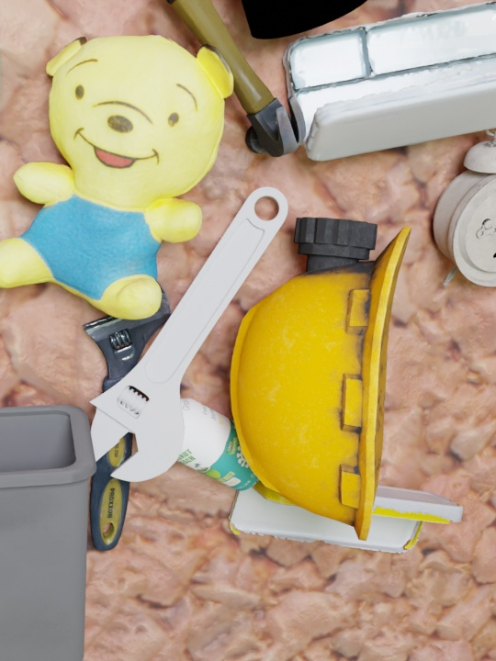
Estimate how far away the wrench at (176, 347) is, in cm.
70.3
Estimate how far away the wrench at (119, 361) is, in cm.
74.3
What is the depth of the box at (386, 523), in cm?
81.6
